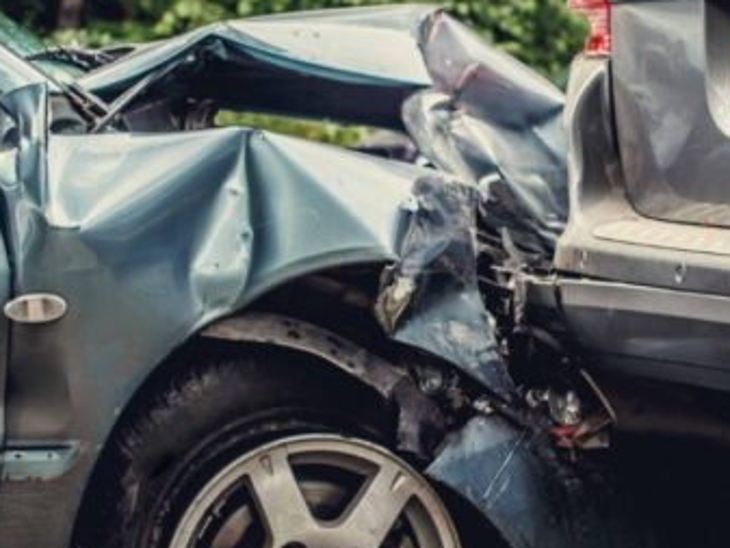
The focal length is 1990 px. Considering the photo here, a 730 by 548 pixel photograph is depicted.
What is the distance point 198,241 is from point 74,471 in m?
0.43

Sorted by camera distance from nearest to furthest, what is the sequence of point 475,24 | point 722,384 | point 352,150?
point 722,384, point 352,150, point 475,24

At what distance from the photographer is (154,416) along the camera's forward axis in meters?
3.35

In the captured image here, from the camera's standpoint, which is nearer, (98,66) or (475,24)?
(98,66)

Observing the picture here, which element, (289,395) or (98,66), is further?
(98,66)

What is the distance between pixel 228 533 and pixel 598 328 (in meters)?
0.73

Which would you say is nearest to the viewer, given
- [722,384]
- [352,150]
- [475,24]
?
[722,384]

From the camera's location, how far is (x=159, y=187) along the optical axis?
3.33 metres

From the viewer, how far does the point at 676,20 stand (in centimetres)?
326

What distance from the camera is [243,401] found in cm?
336

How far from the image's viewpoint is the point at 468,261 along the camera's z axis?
3.44m

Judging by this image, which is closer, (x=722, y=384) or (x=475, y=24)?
(x=722, y=384)

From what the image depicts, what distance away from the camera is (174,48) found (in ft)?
12.4

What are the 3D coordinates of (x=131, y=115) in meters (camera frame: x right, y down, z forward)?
(-0.44, -0.30, 3.79)

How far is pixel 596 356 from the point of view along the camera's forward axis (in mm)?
3254

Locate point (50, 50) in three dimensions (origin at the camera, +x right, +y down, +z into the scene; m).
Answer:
(-0.63, -0.45, 4.02)

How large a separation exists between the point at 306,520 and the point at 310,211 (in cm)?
52

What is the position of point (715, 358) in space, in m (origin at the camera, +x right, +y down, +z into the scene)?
(0.54, 0.13, 3.05)

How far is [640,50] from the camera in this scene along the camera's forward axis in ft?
10.9

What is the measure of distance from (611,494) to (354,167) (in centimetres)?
72

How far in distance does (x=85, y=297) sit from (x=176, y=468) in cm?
33

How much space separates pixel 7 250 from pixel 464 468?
0.84 meters

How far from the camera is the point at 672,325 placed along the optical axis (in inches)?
123
